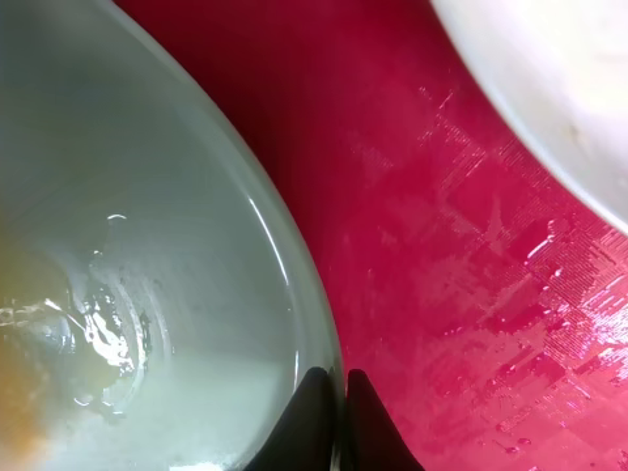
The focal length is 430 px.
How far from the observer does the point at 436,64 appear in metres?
0.076

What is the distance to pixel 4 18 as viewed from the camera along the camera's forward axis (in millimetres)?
88

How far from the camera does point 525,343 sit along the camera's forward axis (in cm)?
9.5

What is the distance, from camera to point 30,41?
0.296 feet

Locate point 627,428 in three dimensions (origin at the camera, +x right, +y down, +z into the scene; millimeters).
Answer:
(76, 47, 98)

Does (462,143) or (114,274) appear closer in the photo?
(462,143)

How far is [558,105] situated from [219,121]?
2.51 inches

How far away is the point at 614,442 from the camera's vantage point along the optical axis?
10.1cm

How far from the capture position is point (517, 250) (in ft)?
0.284

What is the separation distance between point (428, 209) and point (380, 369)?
44mm

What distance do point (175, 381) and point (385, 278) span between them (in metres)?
0.067

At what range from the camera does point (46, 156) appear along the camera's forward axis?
10.1 centimetres

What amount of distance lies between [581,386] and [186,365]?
10.0 cm

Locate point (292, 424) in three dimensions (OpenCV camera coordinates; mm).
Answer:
(-3, 30, 67)

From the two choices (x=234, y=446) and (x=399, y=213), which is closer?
(x=399, y=213)

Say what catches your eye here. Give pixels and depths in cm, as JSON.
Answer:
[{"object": "cream-white plate", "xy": [614, 106], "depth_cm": 6.9}, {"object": "wet tray", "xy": [444, 262], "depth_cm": 9.1}]

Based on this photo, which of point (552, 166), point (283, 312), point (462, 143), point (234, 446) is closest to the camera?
point (552, 166)

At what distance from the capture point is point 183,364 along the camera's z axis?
0.383ft
